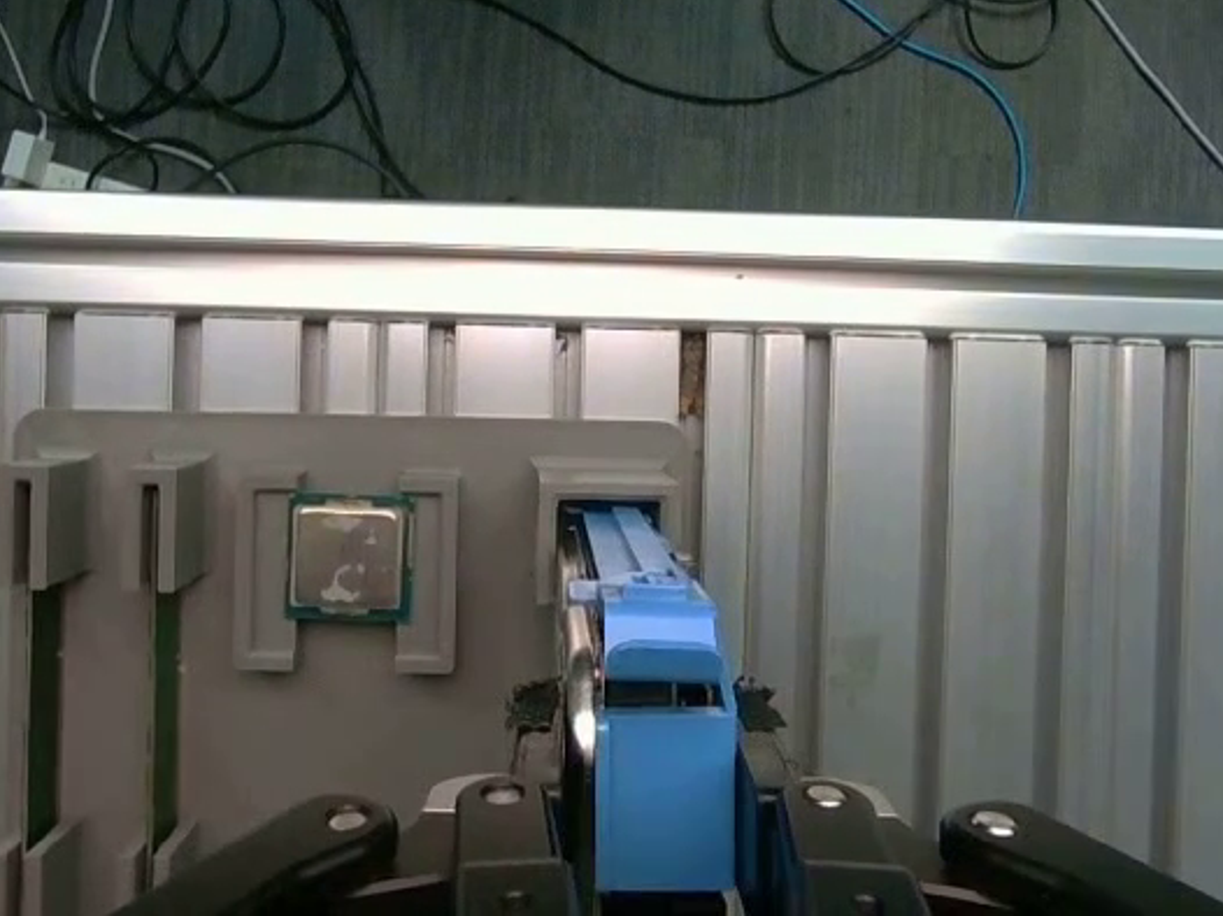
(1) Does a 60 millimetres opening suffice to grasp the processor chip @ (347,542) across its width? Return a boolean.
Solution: true
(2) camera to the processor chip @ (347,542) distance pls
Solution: It's about 10.5 inches away.
